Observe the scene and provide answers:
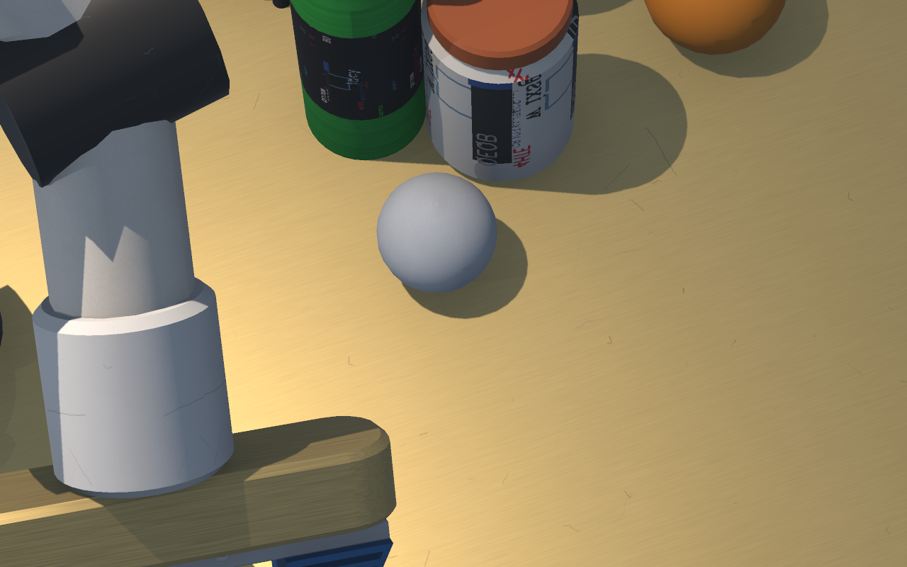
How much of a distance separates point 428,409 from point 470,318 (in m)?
0.051

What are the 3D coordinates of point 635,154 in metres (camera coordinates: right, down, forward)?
(0.089, -0.063, 1.282)

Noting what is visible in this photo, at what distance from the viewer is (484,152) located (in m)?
1.245

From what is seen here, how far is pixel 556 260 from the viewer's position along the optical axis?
1.258m

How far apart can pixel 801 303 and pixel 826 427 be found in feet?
0.211

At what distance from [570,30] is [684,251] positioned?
0.132 metres

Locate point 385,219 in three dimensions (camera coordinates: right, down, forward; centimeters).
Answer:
(-3.1, -3.0, 121.9)

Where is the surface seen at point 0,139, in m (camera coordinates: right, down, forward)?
(-0.223, -0.071, 1.293)

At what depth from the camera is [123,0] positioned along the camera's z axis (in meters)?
0.698

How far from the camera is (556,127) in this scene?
124.6cm

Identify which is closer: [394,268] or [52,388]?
[52,388]

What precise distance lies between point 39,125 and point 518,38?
0.501 meters

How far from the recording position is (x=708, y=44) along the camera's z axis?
1271mm

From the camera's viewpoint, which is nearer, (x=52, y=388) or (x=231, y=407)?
(x=52, y=388)

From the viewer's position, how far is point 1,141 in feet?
4.239

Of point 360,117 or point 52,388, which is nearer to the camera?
point 52,388

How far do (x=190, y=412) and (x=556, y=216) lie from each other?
554 millimetres

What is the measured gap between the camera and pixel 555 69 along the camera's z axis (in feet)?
3.920

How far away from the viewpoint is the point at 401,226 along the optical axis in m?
1.211

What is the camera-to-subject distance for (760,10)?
126.1 cm

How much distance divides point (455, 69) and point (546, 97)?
49mm
